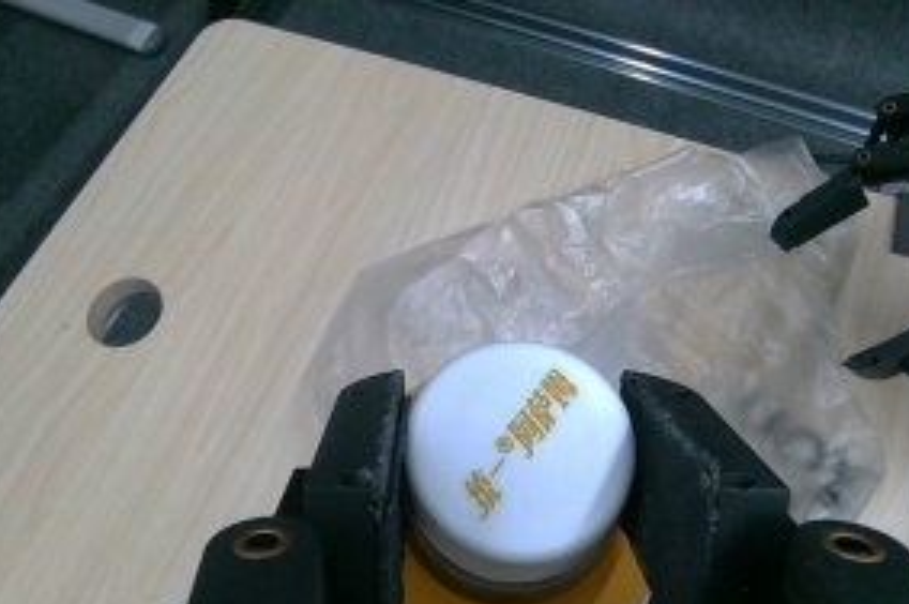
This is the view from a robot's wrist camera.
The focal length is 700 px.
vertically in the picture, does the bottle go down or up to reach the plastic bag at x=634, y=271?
up

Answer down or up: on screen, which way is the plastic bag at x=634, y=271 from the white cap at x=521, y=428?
up

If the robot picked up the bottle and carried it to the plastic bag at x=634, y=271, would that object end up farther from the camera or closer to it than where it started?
farther

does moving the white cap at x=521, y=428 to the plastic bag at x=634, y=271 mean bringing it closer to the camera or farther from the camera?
farther

